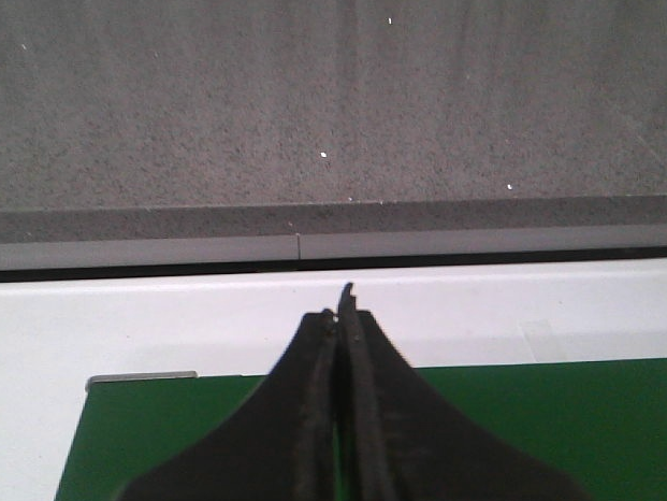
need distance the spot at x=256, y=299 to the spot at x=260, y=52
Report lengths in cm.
36.9 cm.
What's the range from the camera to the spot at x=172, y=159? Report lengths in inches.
21.0 in.
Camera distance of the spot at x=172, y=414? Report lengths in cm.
37.3 cm.
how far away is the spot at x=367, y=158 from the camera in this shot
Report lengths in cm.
54.3 cm.
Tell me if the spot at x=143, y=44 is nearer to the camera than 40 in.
Yep.
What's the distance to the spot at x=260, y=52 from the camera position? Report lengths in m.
0.713 m.
